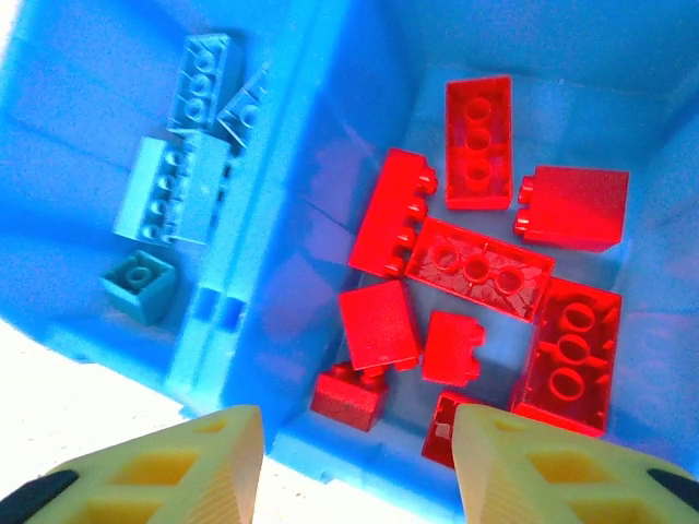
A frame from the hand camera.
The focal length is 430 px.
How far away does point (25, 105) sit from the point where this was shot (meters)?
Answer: 0.202 m
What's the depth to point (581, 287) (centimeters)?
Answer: 19.0 cm
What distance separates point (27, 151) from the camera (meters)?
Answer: 0.207 m
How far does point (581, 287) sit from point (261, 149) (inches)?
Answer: 5.9 in
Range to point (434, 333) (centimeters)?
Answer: 20.1 cm
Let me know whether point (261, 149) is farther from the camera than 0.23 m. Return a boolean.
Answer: False
